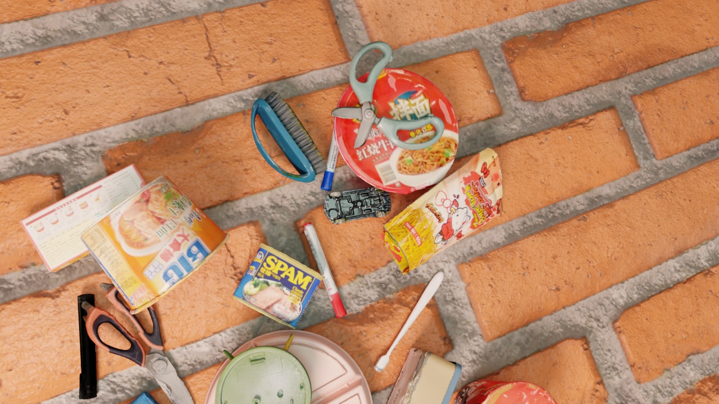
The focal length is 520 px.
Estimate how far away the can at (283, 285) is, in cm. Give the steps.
Edge pixels: (246, 271), (307, 304)
Real size across the line of sight ≈ 9.7 cm
Size in pixels = √((307 − 246)² + (304 − 271)²) = 69 px
Depth = focal length × real size ÷ size in pixels = 520 × 9.7 ÷ 69 = 73.1 cm
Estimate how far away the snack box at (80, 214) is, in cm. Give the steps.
Edge pixels: (31, 242), (145, 182)
Real size across the line of sight ≈ 17.1 cm
Size in pixels = √((145 − 31)² + (242 − 182)²) = 129 px
Depth = focal length × real size ÷ size in pixels = 520 × 17.1 ÷ 129 = 68.9 cm
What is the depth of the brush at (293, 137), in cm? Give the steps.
Edge pixels: (256, 100), (310, 182)
Real size across the line of sight ≈ 14.3 cm
Size in pixels = √((310 − 256)² + (182 − 100)²) = 98 px
Depth = focal length × real size ÷ size in pixels = 520 × 14.3 ÷ 98 = 75.9 cm
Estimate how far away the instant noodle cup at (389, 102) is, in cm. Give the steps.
Edge pixels: (359, 177), (444, 94)
Real size across the line of sight ≈ 18.1 cm
Size in pixels = √((444 − 359)² + (177 − 94)²) = 119 px
Depth = focal length × real size ÷ size in pixels = 520 × 18.1 ÷ 119 = 79.1 cm
